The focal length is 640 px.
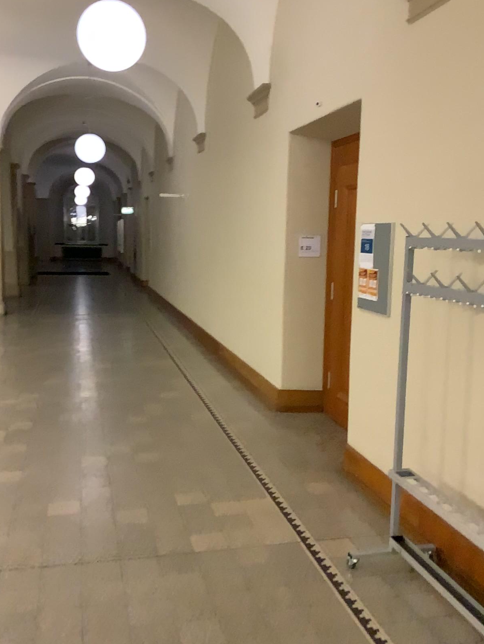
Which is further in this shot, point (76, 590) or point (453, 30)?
point (453, 30)

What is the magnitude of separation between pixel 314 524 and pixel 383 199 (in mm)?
2082

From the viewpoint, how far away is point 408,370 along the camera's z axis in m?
3.87

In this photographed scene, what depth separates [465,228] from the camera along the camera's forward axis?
3.30 m

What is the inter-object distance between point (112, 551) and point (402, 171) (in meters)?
2.77

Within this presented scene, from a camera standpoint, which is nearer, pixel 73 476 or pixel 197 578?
pixel 197 578

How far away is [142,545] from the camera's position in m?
3.58

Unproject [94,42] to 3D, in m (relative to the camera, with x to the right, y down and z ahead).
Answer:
(-1.08, -2.04, 4.57)

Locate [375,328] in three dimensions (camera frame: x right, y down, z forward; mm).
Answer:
(894, 44, 4326)

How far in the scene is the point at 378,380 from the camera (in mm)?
4320

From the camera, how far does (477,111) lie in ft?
10.3

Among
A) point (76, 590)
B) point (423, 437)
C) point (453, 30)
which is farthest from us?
point (423, 437)

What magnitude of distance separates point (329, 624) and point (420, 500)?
71cm

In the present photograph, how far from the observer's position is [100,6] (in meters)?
4.57

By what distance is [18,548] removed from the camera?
137 inches

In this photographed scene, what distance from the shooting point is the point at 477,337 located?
3.18 meters

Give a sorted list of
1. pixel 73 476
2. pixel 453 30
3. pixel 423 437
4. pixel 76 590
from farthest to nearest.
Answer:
pixel 73 476
pixel 423 437
pixel 453 30
pixel 76 590

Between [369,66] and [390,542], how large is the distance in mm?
3040

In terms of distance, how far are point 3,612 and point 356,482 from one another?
243cm

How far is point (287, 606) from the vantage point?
3062 millimetres

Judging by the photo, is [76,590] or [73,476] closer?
[76,590]

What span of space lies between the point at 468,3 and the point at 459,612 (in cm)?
295

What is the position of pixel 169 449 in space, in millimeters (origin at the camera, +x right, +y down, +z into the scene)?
(-561, 988, 5003)
